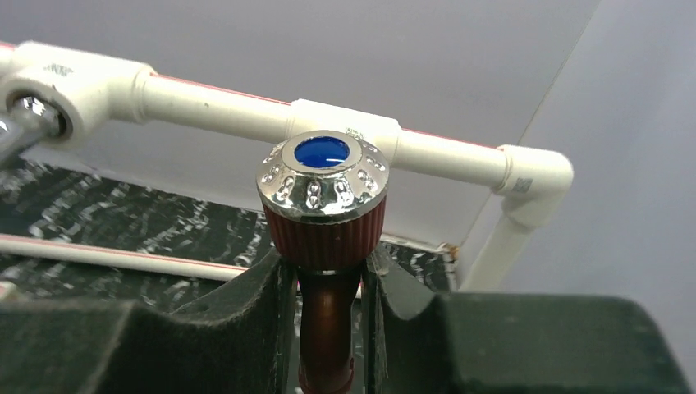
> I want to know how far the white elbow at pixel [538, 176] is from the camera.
The white elbow at pixel [538, 176] sits about 22cm away.
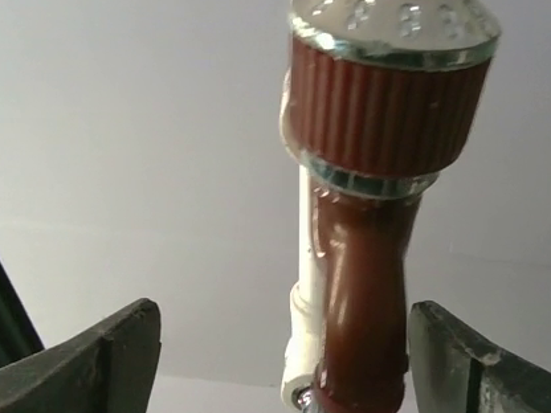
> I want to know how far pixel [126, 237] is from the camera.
Pixel [126, 237] sits about 90cm away.
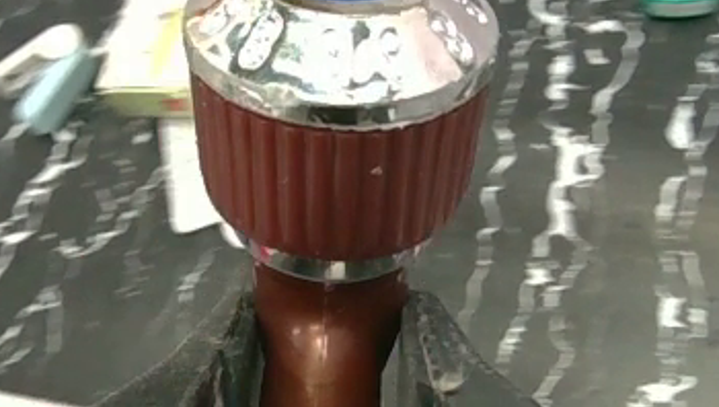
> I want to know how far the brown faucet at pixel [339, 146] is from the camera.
The brown faucet at pixel [339, 146] sits about 10cm away.
